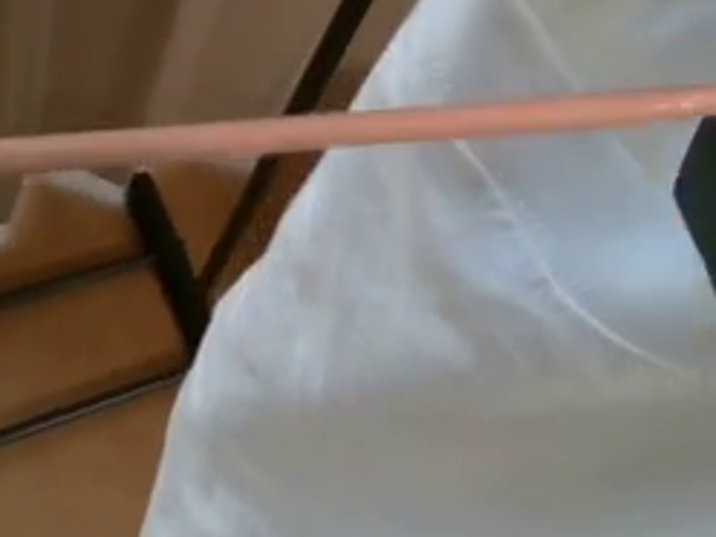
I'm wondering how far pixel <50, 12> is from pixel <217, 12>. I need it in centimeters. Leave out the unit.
17.9
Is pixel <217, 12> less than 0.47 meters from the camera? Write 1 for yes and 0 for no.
0
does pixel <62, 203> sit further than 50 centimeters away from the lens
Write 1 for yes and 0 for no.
1
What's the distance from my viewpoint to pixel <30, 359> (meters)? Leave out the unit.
1.155
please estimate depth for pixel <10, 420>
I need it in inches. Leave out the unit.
43.6
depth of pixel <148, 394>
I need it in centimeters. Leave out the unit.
120.1
